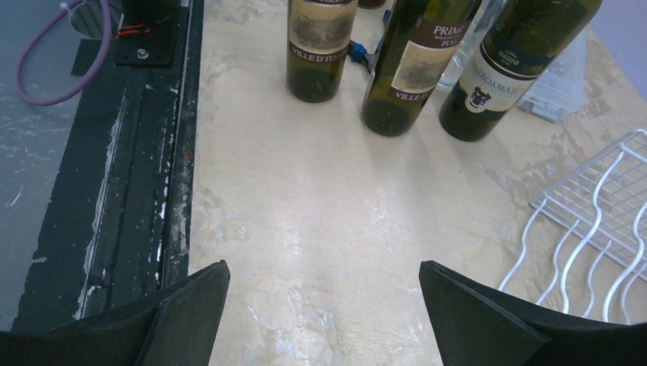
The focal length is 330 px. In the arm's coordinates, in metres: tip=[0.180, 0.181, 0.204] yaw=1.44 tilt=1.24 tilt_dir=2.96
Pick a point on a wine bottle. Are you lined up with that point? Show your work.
Wine bottle: pixel (538, 26)
Where the gripper would land if lowered straight down: (298, 321)
Gap right in the picture: about 0.204 m
Gap up in the picture: about 0.235 m
Picture right, in the arm's axes = (cos(yaw), sin(yaw)) = (cos(1.44), sin(1.44)) = (0.130, 0.991)
Picture up, in the arm's axes = (-sin(yaw), cos(yaw)) = (-0.991, 0.130)
Move = gap right * picture right + gap up * picture up = 0.204 * (0.130, 0.991) + 0.235 * (-0.991, 0.130) = (-0.206, 0.233) m
New position = tip + move = (0.180, 0.181) + (-0.206, 0.233) = (-0.026, 0.414) m
Distance to move = sqrt((-0.206)^2 + 0.233^2) = 0.311 m
Lined up (within 0.02 m)? 0.311 >= 0.02, so no
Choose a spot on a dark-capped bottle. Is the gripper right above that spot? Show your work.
Dark-capped bottle: pixel (429, 22)
Where the gripper would land if lowered straight down: (298, 321)
Gap right in the picture: about 0.099 m
Gap up in the picture: about 0.225 m
Picture right, in the arm's axes = (cos(yaw), sin(yaw)) = (cos(1.44), sin(1.44)) = (0.130, 0.991)
Picture up, in the arm's axes = (-sin(yaw), cos(yaw)) = (-0.991, 0.130)
Move = gap right * picture right + gap up * picture up = 0.099 * (0.130, 0.991) + 0.225 * (-0.991, 0.130) = (-0.210, 0.127) m
New position = tip + move = (0.180, 0.181) + (-0.210, 0.127) = (-0.030, 0.308) m
Distance to move = sqrt((-0.210)^2 + 0.127^2) = 0.245 m
Lined up (within 0.02 m)? 0.245 >= 0.02, so no
